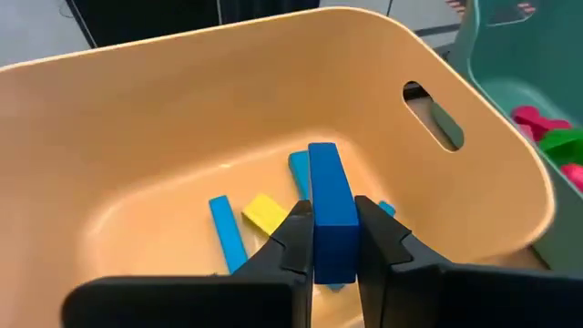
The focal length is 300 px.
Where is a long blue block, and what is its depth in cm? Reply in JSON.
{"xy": [330, 210], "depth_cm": 9.3}
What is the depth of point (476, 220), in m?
0.177
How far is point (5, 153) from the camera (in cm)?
16.3
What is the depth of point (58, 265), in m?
0.192
